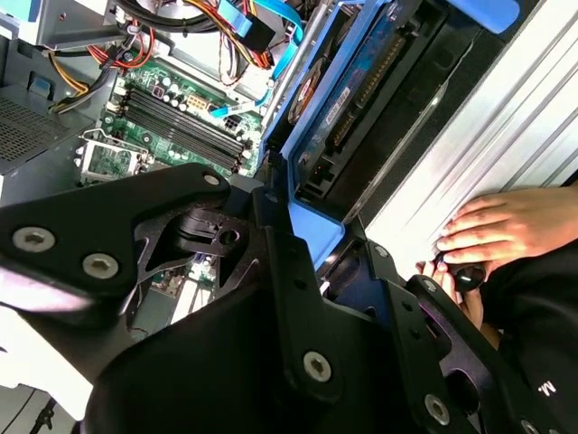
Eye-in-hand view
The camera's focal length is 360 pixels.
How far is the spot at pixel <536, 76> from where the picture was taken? Maybe 38.0 cm.
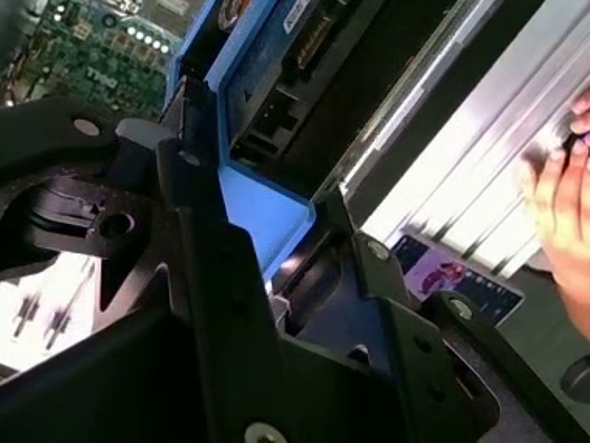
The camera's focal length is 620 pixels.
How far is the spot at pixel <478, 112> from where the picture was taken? Maybe 56.2 cm.
